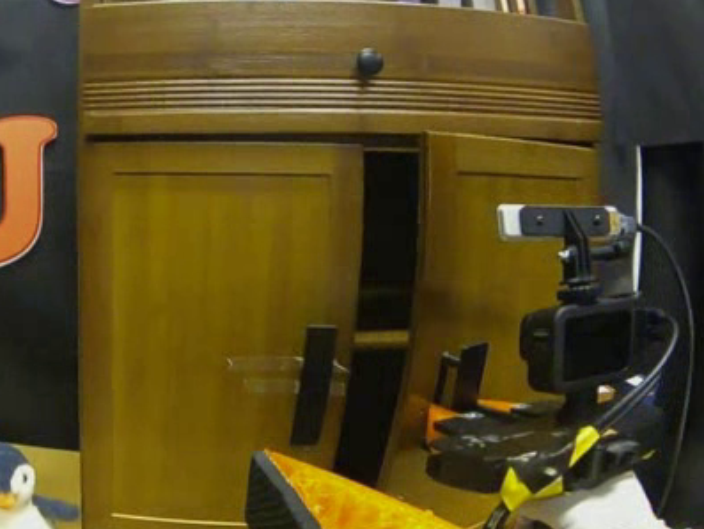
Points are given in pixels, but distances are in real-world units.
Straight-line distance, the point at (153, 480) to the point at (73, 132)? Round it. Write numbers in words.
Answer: twenty-five inches
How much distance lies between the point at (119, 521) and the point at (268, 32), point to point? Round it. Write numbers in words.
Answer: twenty-four inches
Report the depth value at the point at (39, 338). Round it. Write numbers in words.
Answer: thirty-three inches
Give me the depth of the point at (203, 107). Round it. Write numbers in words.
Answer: nineteen inches
